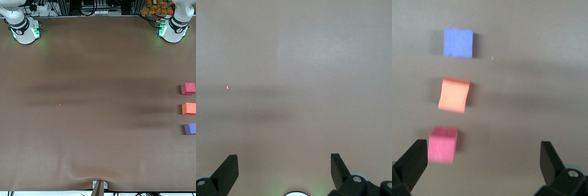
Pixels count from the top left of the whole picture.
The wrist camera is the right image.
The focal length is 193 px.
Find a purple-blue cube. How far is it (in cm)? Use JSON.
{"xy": [459, 42], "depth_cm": 41.7}
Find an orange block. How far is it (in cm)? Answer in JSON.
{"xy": [454, 96], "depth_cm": 45.5}
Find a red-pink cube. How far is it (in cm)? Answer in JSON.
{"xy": [442, 145], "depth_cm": 44.7}
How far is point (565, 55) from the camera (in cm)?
50.3
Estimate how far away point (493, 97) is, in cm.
50.2
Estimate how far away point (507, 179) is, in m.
0.546
